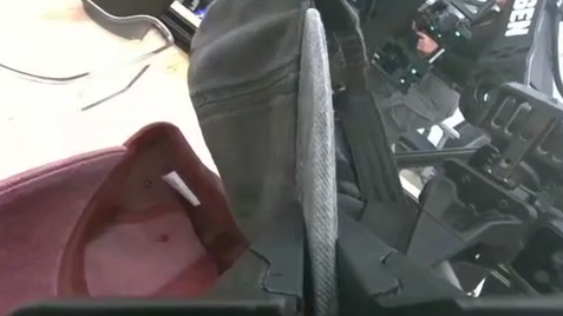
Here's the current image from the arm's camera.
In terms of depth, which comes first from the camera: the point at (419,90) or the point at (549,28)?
the point at (549,28)

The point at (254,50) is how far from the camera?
13.4 cm

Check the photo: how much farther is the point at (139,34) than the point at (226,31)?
36.1 cm

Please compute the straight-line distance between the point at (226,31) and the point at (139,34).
41.5 cm

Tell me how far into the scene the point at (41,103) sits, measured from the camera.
31.1 cm

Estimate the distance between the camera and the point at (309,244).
8.3 cm

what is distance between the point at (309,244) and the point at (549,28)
38.1 cm

